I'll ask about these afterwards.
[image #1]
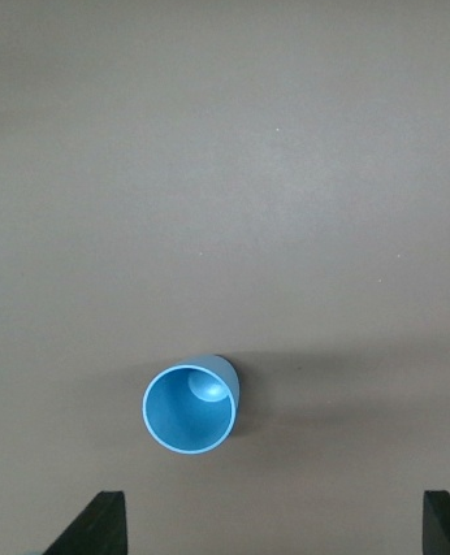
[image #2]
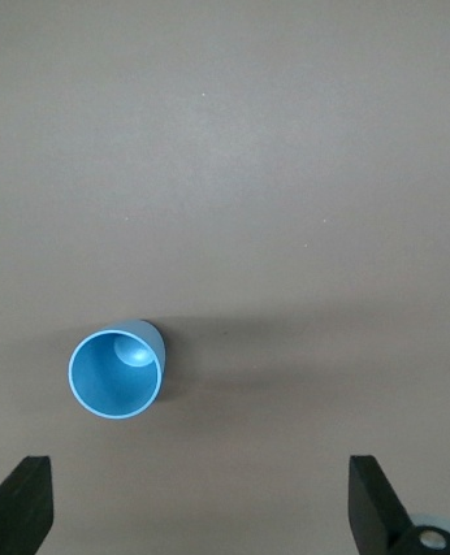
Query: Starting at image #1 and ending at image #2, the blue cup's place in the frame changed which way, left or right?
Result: Left.
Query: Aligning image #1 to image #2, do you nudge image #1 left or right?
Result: Left.
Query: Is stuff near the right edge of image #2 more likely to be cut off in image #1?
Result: Yes.
